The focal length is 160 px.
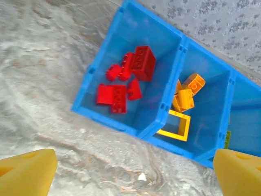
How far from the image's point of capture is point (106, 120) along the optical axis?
311mm

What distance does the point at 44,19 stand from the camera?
1.155 feet

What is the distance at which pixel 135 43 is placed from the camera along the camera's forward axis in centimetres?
39.8

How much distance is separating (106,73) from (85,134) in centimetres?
14.3

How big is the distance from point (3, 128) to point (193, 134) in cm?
41.0

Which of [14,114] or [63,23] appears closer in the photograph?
[14,114]

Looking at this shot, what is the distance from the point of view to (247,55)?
55.2 centimetres

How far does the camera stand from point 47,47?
0.345m

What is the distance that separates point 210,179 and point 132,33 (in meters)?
0.448

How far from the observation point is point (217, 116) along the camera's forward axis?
36.2 centimetres

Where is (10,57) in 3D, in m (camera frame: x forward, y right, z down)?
(0.316, -0.245, -0.082)

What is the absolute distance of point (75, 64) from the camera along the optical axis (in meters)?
0.361

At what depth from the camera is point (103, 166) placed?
13.76 inches

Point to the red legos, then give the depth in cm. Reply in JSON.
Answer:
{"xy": [133, 90], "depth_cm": 36.9}

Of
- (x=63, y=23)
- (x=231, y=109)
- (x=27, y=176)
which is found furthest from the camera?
(x=231, y=109)

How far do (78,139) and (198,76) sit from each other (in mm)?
332

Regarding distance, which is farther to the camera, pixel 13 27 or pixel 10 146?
pixel 13 27

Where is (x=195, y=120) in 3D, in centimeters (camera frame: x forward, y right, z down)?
(41.9, 16.4, 5.8)
